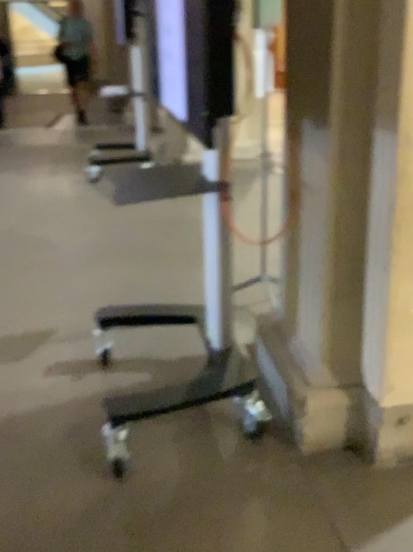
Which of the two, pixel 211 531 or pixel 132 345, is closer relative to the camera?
pixel 211 531

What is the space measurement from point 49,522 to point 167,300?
1.71m

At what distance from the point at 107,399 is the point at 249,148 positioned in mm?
1284

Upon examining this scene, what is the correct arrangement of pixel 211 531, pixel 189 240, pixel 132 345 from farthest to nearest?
pixel 189 240, pixel 132 345, pixel 211 531

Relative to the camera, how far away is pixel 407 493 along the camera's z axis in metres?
2.22

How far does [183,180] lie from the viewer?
2.74 m

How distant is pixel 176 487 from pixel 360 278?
2.99 ft

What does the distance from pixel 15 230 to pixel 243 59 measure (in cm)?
320

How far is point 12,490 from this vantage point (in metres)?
2.29

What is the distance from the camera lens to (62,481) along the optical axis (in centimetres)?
232

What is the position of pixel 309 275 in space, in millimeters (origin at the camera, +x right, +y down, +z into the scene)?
(363, -3, 2405)

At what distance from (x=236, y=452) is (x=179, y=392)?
11.3 inches

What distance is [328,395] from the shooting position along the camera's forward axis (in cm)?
243

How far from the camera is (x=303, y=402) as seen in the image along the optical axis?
246 centimetres

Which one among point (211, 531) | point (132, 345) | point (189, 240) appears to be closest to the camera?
point (211, 531)

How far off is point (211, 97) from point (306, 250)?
765 mm

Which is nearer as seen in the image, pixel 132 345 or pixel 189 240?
pixel 132 345

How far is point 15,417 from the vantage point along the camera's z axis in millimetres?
2672

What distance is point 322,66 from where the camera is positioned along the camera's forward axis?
2157mm

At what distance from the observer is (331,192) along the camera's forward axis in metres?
2.23

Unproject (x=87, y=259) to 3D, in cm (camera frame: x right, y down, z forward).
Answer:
(-74, -10, 430)

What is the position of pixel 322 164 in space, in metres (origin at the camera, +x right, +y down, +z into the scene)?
(0.38, -0.37, 2.23)
